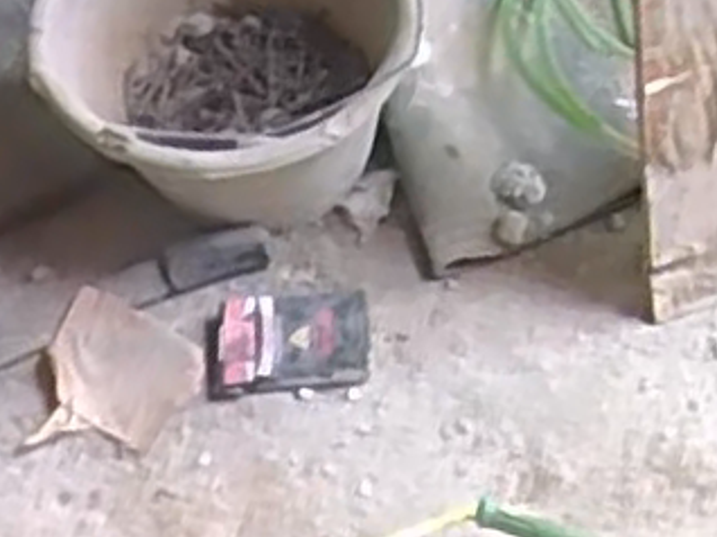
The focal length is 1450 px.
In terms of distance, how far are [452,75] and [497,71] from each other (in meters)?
0.035

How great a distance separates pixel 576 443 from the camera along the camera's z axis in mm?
938

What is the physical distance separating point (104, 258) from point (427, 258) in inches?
8.94

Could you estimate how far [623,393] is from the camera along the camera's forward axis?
947mm

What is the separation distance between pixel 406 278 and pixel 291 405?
0.384 ft

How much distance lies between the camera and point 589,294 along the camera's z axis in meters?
0.988

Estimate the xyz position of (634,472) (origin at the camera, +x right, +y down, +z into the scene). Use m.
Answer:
(0.175, 0.129, 0.921)

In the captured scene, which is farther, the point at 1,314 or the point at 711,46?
the point at 1,314

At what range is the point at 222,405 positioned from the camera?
3.223ft

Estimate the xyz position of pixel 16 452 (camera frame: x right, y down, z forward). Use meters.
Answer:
(-0.222, 0.119, 0.987)

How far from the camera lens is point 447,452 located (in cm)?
94.8

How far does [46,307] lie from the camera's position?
40.79 inches

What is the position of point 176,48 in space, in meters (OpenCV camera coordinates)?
(-0.132, -0.160, 1.062)

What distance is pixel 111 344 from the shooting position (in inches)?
39.74

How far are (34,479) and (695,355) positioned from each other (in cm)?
43.7

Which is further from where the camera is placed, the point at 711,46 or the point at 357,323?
the point at 357,323

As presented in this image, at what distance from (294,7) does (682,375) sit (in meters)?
0.381

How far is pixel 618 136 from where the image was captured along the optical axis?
0.988 metres

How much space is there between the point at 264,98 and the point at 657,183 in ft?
0.994

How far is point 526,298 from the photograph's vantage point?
993 mm

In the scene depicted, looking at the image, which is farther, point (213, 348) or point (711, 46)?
point (213, 348)
